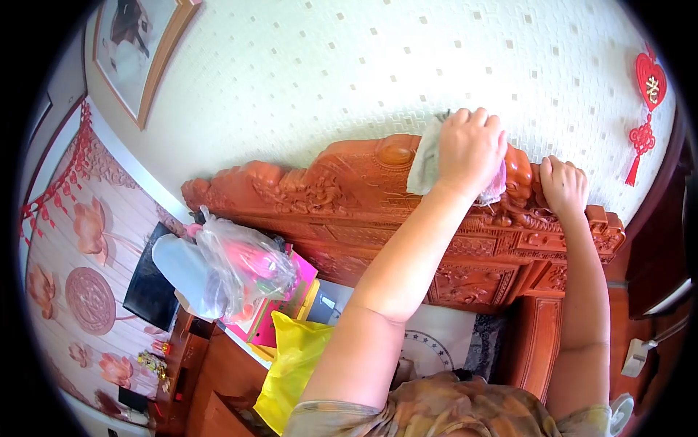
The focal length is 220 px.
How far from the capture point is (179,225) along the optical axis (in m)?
1.83

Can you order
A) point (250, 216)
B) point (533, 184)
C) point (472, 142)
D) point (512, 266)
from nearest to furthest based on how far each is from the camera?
point (472, 142)
point (533, 184)
point (512, 266)
point (250, 216)

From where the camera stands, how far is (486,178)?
22.8cm

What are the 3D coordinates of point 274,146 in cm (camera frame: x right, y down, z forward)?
(-23.8, -22.2, 56.0)

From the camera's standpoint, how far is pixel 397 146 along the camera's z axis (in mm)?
324

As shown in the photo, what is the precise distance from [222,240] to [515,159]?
87.4 cm

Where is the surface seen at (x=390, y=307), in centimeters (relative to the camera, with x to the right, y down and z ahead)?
(3.5, 9.3, 24.8)

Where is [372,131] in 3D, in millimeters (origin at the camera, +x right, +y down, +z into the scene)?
(22, -189, 415)

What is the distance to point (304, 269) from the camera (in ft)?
2.77

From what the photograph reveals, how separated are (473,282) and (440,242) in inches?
16.76

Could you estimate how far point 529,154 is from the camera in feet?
0.99

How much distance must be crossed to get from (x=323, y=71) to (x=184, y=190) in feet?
3.55

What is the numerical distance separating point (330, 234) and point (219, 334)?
6.169 feet

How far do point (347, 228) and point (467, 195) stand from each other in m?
0.38

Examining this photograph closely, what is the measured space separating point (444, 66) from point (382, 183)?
221 millimetres

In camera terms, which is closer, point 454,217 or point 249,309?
point 454,217

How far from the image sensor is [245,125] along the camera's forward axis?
0.51 metres

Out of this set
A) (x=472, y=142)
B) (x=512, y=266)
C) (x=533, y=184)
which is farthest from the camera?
(x=512, y=266)

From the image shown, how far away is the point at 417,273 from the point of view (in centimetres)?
24.8

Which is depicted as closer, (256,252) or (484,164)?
(484,164)

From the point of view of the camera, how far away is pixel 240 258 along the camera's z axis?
69.7 centimetres

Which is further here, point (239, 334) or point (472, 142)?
point (239, 334)

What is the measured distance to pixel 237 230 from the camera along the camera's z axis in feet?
2.36
